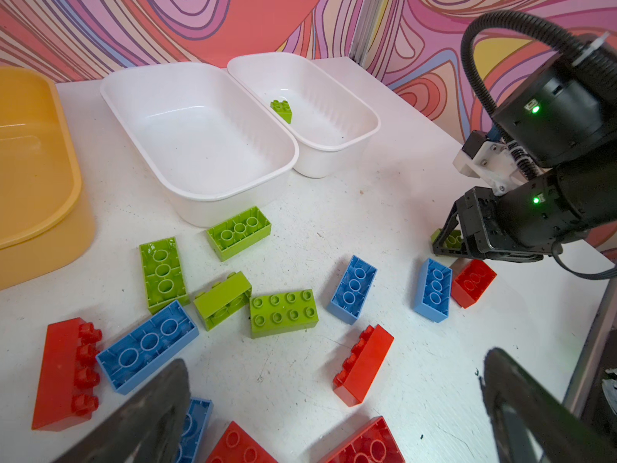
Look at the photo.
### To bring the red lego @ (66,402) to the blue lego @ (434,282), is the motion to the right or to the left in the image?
Right.

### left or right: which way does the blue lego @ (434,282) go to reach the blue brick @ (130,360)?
Left.

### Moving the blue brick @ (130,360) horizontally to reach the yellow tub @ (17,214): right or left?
Left.

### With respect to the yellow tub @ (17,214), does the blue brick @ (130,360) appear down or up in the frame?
Down.

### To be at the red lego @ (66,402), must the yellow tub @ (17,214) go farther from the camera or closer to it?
Closer.

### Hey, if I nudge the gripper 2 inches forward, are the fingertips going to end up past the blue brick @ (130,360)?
No.

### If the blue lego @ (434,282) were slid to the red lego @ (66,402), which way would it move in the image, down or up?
Down.

